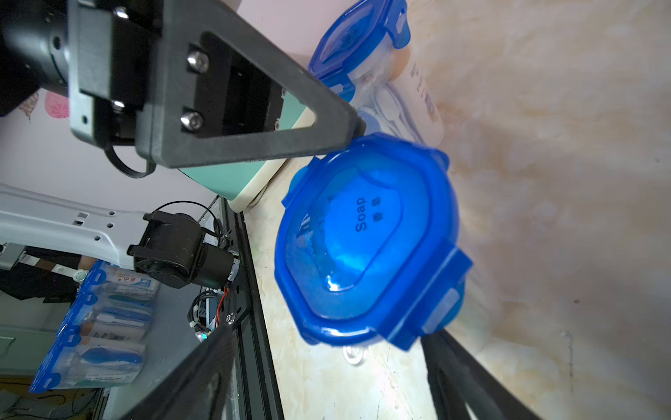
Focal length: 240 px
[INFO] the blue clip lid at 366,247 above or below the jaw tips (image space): Above
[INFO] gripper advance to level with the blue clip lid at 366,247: 9 millimetres
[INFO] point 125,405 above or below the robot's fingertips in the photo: Below
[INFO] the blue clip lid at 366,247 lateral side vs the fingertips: Right
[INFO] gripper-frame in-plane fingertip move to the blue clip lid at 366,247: Right 14 millimetres and up 35 millimetres
